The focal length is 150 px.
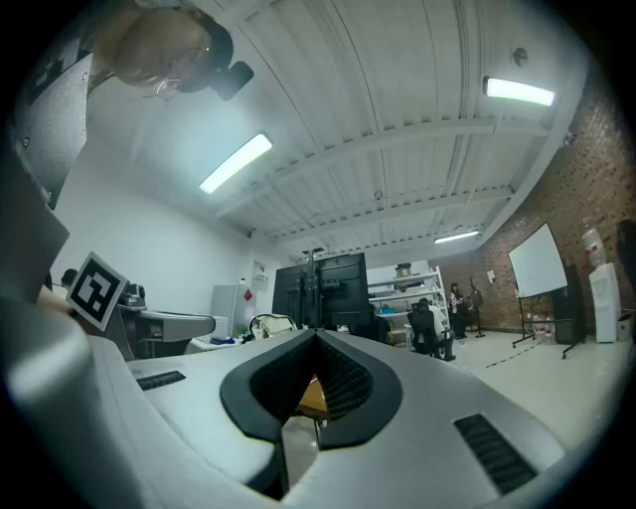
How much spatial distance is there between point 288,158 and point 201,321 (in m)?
2.201

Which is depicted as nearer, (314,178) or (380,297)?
(314,178)

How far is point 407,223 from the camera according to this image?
129.73 inches

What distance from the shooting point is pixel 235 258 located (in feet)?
9.303

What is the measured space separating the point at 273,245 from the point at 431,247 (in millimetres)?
4701

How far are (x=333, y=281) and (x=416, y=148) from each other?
2.097 metres

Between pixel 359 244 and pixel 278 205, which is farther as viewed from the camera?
pixel 359 244

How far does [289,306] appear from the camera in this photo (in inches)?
68.14

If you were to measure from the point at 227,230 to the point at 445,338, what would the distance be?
15.010 feet

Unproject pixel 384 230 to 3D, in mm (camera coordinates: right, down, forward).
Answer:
(1670, -620, 3609)

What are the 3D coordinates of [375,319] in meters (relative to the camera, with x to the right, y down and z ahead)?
(0.759, 0.870, 1.846)

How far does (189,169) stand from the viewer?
1.718m

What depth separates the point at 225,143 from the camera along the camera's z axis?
4.913ft

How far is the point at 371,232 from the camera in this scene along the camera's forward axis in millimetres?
3702

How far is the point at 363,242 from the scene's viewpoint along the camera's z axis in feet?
13.743

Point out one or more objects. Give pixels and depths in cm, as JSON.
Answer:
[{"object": "backpack", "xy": [265, 325], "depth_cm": 89.7}]

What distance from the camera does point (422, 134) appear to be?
4.085 ft

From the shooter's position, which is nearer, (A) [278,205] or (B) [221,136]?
(B) [221,136]
